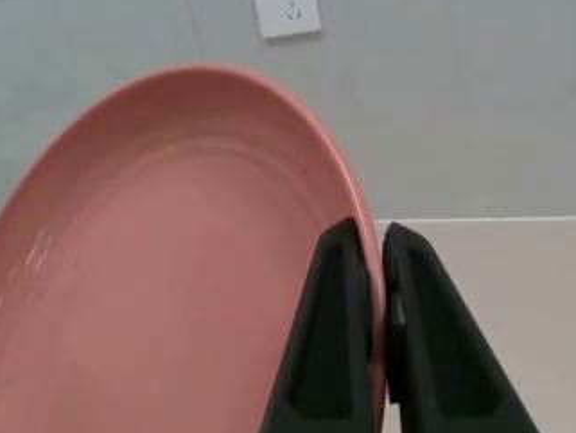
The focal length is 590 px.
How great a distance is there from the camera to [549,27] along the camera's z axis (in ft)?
2.076

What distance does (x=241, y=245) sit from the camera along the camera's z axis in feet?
0.497

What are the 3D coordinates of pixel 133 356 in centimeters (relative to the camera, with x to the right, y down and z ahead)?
(-4.3, 4.0, 16.5)

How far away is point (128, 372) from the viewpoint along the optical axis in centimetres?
16.4

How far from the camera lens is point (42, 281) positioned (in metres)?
0.185

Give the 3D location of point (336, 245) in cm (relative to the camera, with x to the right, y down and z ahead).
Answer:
(0.9, 0.6, 10.9)

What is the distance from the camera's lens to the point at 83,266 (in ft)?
0.593

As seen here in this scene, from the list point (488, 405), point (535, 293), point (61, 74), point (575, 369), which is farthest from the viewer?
point (61, 74)

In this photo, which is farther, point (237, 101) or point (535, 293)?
point (535, 293)

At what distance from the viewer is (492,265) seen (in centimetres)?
64.6

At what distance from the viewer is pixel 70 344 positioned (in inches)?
6.95

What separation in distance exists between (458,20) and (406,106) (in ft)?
0.389

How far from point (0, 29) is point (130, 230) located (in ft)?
2.841

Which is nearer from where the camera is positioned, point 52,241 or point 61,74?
point 52,241

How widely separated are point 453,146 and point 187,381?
0.642 m

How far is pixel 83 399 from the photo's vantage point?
169mm

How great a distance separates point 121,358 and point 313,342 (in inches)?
3.74

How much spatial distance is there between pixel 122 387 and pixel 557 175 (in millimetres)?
664

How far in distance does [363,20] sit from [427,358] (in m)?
0.672

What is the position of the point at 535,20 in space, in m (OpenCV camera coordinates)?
(0.269, -0.212, 0.634)

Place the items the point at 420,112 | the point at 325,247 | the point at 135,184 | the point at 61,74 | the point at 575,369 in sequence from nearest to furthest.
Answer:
1. the point at 325,247
2. the point at 135,184
3. the point at 575,369
4. the point at 420,112
5. the point at 61,74

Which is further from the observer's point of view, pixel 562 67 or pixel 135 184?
pixel 562 67

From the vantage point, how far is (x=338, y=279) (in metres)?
0.102
